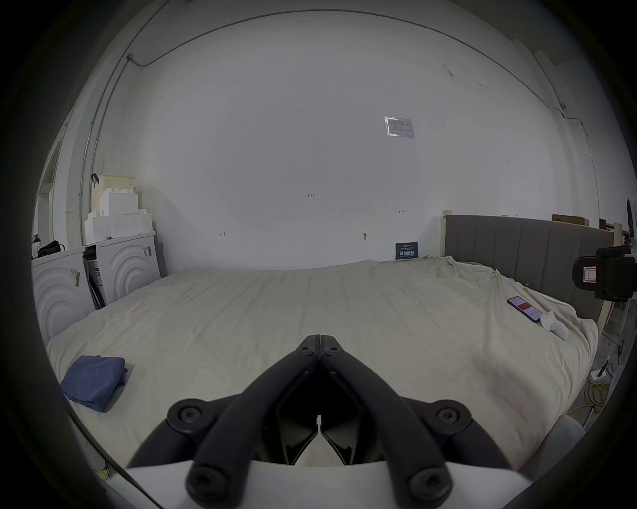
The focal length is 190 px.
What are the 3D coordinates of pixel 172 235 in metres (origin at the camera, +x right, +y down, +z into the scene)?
(-1.173, -0.154, 1.198)

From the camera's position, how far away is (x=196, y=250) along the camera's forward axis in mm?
1222

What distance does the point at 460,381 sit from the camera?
243 millimetres

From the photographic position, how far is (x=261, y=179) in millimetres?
1140

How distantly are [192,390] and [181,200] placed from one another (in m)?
1.38

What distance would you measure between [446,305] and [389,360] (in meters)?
0.34

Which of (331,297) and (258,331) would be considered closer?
(258,331)

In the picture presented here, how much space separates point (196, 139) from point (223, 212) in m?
0.66

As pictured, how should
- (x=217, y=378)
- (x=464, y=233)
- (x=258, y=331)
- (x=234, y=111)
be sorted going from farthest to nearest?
(x=234, y=111) → (x=464, y=233) → (x=258, y=331) → (x=217, y=378)

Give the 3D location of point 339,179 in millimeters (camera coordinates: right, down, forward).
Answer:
(133, -488, 1152)

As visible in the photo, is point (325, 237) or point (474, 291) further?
point (325, 237)

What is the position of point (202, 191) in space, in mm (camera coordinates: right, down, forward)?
(-845, -461, 1141)

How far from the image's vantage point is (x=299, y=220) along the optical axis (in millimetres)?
1198

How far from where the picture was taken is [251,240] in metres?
1.22

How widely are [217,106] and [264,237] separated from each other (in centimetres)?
112.3

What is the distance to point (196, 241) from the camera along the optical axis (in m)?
1.21

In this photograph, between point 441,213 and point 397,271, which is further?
point 441,213

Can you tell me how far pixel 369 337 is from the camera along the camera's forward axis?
442mm

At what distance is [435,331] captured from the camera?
41.6 centimetres

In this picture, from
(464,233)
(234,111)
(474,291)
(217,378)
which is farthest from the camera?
(234,111)

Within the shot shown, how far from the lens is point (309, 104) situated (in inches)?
40.74

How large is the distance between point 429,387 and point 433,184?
4.395 ft

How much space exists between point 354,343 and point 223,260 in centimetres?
113.7
